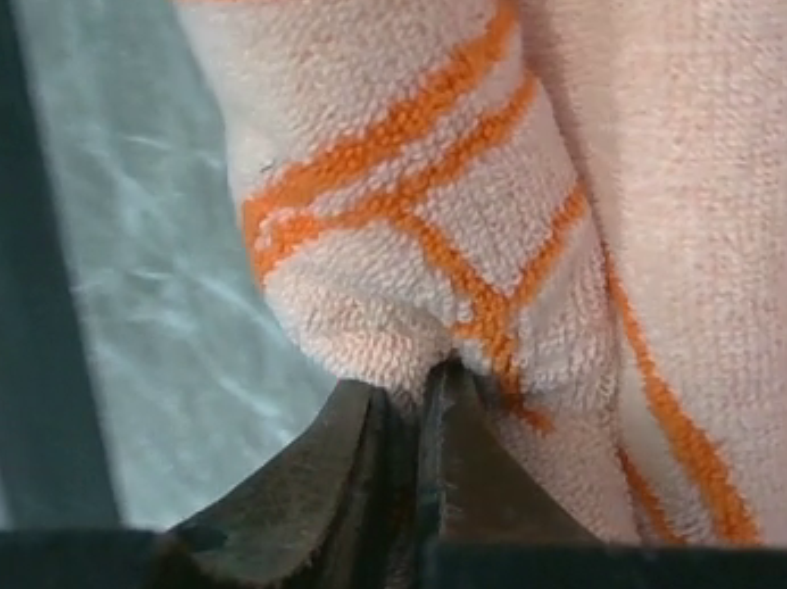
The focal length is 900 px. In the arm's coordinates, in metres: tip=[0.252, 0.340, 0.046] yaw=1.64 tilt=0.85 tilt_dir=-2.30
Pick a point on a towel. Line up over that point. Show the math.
Towel: at (683, 73)
Where the gripper would land: (505, 326)
Error right in the image ≈ 0.039 m
Error up in the image ≈ 0.050 m
Image right, in the arm's axes = (cos(yaw), sin(yaw)) = (cos(1.64), sin(1.64)) = (-0.069, 0.998)
Image up, in the arm's axes = (-sin(yaw), cos(yaw)) = (-0.998, -0.069)
Move = error right · image right + error up · image up = 0.039 · (-0.069, 0.998) + 0.050 · (-0.998, -0.069) = (-0.053, 0.035) m
New position = tip + move = (0.252, 0.340) + (-0.053, 0.035) = (0.199, 0.375) m
Distance to move = √((-0.053)² + 0.035²) = 0.064 m
Already lined up (within 0.02 m)? 0.064 ≥ 0.02, so no
